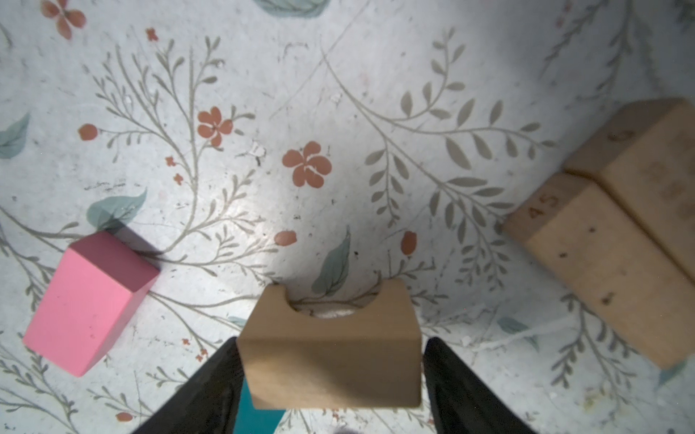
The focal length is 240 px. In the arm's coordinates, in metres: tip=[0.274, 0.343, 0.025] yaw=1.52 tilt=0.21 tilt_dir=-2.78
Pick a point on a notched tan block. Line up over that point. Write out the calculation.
Notched tan block: at (330, 361)
Where the gripper would land: (332, 350)
Error right in the image ≈ 0.000 m
Error up in the image ≈ 0.011 m, after correcting for the viewing angle (in raw pixels, the point is below the landing spot)
Image right, in the arm's axes = (cos(yaw), sin(yaw)) = (cos(1.52), sin(1.52)) = (0.051, 0.999)
Image up, in the arm's axes = (-sin(yaw), cos(yaw)) = (-0.999, 0.051)
Move = error right × image right + error up × image up = 0.000 × (0.051, 0.999) + 0.011 × (-0.999, 0.051) = (-0.011, 0.001) m
New position = tip + move = (0.274, 0.343) + (-0.011, 0.001) = (0.263, 0.344) m
Distance to move = √((-0.011)² + 0.001²) = 0.011 m
Lined up already (within 0.02 m)? 0.011 < 0.02, so yes
